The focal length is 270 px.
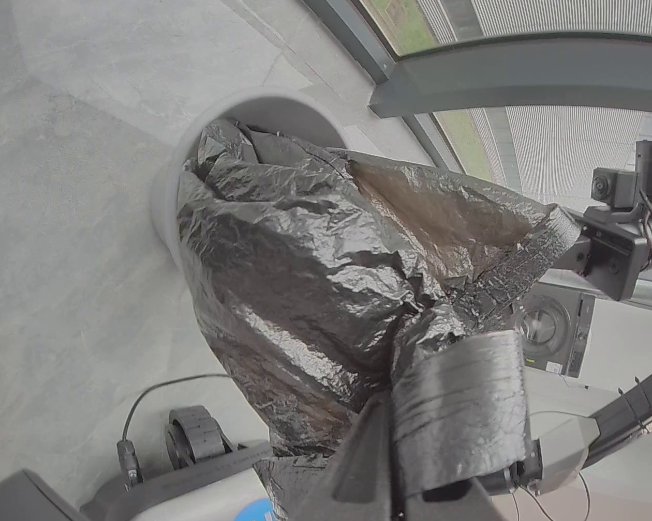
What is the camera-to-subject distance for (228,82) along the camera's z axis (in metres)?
0.409

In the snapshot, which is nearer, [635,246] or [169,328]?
[635,246]

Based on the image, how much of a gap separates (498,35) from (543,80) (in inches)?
6.41

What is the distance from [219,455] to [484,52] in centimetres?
82.7

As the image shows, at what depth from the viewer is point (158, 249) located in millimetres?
399

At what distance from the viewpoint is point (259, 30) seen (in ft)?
1.347

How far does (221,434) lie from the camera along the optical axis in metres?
0.392

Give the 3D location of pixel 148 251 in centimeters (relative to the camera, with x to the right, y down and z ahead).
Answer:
(-27.4, -1.3, 39.0)

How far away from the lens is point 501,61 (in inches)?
13.48

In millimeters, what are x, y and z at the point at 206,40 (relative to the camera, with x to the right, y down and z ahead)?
(-216, -352, 359)

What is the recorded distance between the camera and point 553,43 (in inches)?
10.86

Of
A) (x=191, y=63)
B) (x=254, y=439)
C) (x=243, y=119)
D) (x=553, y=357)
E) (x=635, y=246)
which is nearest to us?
(x=635, y=246)

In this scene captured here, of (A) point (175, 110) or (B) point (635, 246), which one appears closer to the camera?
(B) point (635, 246)

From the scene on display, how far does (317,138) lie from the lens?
0.284 meters

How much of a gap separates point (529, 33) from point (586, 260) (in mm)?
491

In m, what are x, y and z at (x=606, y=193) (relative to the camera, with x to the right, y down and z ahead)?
(0.214, -0.054, 0.133)

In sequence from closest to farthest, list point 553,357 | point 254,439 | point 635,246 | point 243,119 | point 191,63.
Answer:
point 635,246 → point 243,119 → point 191,63 → point 254,439 → point 553,357

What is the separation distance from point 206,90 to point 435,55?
1.477 ft

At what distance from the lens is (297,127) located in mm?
274

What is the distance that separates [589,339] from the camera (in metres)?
1.029

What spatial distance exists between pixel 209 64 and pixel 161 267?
0.330 m

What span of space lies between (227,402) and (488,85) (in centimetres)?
78.0
